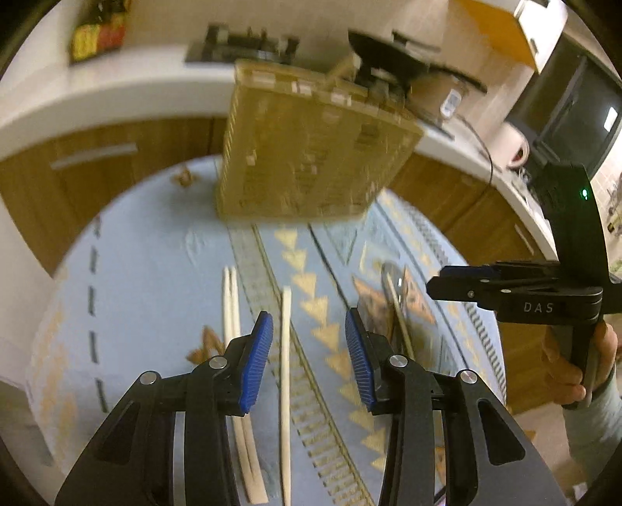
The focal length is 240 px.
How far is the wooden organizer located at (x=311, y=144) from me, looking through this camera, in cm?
18.0 cm.

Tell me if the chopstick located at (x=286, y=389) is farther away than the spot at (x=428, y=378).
Yes.

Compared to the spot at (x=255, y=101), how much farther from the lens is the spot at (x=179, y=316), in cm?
3.0 cm.

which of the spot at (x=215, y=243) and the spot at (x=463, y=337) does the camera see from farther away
The spot at (x=463, y=337).

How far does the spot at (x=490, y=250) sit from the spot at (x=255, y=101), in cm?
108.9 cm.

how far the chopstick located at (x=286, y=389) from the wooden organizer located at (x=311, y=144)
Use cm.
19.5 cm.

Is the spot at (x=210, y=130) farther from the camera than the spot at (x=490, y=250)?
No.

